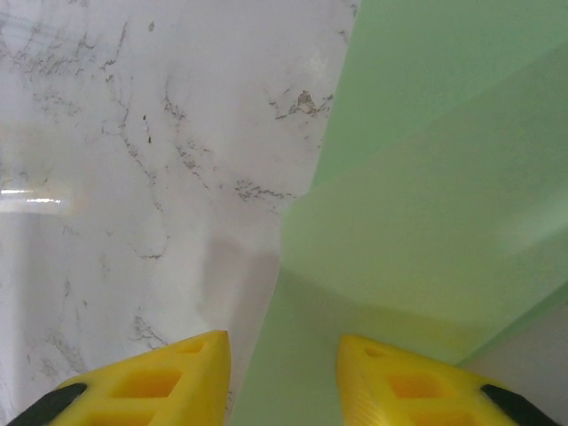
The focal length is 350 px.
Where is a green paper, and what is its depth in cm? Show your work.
Position in the image: (421, 252)
Edge pixels: (360, 166), (469, 355)
Apparent size = sqrt((469 - 360)^2 + (355 - 166)^2) = 218 px
Real size: about 4.4 cm
Distance = focal length * real size / apparent size = 350 * 4.4 / 218 = 7.1 cm
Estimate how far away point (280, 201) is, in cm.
10.5
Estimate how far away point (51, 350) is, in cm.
24.4
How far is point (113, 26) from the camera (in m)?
0.157
